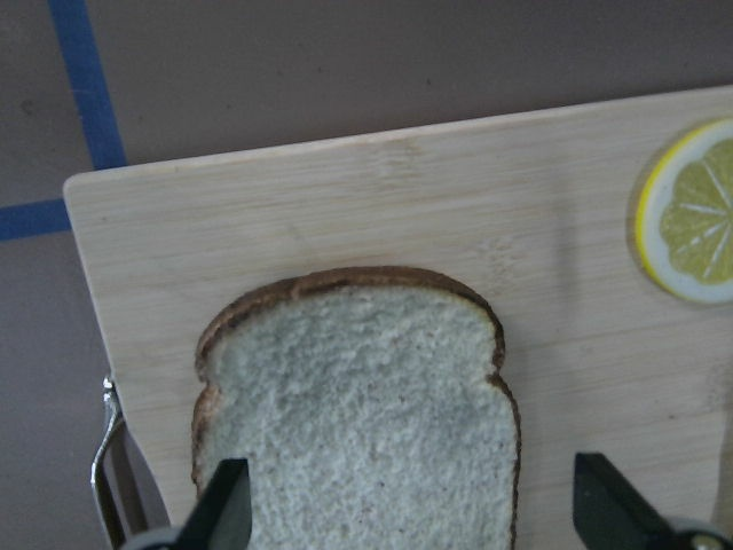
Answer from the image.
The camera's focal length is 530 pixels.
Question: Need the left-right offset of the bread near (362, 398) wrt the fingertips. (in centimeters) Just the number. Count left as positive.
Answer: 1.4

